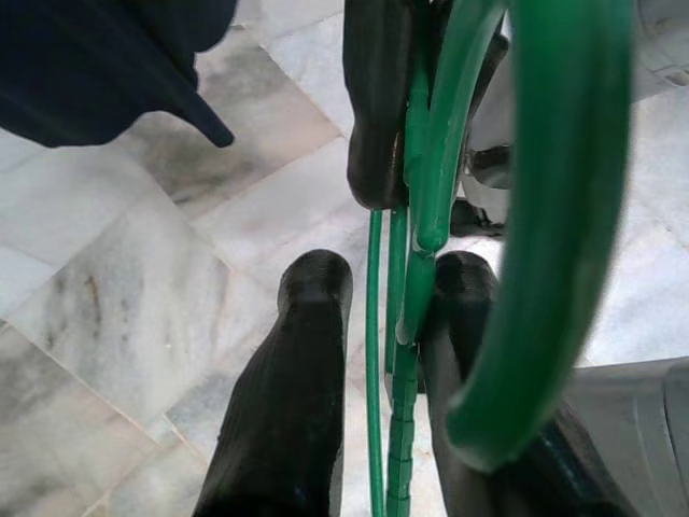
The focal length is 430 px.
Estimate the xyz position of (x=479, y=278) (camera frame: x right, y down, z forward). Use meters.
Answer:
(0.027, 0.003, 0.085)

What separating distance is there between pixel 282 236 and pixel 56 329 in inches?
16.56

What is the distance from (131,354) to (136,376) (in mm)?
37

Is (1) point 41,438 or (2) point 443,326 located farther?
(1) point 41,438

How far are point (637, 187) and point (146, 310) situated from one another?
857mm

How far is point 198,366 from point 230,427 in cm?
71.1

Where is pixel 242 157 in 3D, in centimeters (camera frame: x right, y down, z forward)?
(-17.8, -18.4, 76.1)

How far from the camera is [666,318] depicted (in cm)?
69.1

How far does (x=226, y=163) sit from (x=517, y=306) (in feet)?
2.493

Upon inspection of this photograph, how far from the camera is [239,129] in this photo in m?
0.769

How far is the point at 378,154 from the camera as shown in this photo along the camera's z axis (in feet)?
0.323

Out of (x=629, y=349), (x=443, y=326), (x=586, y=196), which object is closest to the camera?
(x=586, y=196)

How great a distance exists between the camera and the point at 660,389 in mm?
206

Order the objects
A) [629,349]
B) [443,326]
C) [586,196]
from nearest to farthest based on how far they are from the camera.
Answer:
[586,196] < [443,326] < [629,349]

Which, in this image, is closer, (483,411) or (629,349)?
(483,411)

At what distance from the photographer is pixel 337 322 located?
75mm

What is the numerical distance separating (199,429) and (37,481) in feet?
0.918

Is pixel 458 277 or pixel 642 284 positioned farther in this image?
pixel 642 284

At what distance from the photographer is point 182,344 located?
72.6 centimetres

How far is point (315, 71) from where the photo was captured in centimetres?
77.7

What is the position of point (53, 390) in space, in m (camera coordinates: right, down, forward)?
(-0.490, 0.216, 0.726)

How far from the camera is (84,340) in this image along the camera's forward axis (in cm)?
73.5

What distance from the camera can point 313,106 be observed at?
76.8 cm
